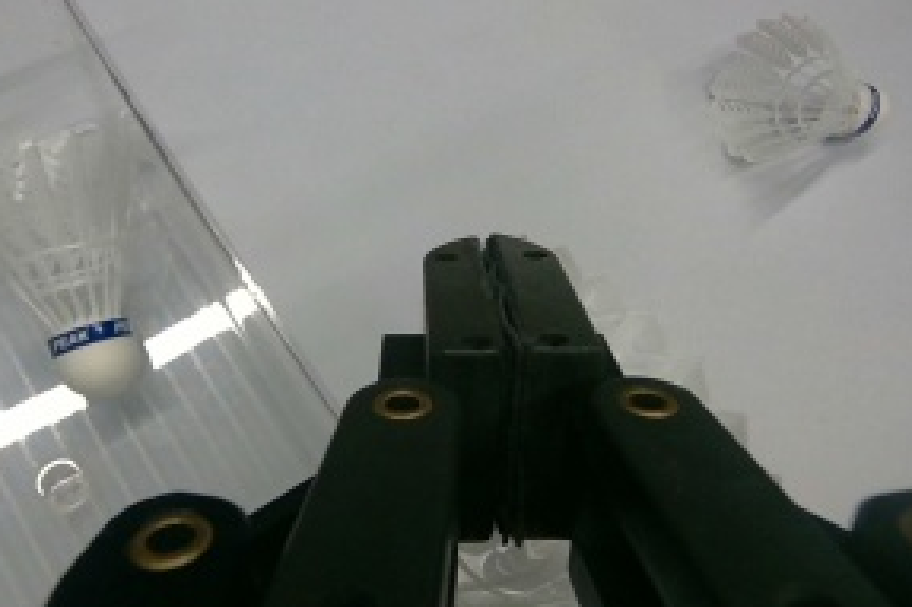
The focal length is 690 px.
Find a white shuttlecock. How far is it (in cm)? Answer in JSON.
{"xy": [792, 100], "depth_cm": 32.9}
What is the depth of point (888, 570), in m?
0.06
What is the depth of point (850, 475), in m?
0.28
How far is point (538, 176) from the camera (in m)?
0.30
